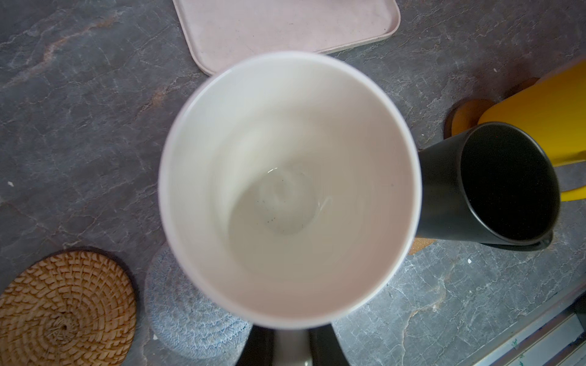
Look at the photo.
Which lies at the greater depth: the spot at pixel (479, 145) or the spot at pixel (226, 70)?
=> The spot at pixel (479, 145)
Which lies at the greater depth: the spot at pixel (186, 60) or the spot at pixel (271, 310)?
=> The spot at pixel (186, 60)
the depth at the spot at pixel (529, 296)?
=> 24.2 cm
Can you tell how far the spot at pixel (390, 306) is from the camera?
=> 21.6 cm
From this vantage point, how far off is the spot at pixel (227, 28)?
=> 24.3 cm
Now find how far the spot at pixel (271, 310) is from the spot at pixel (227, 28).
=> 28.3 cm
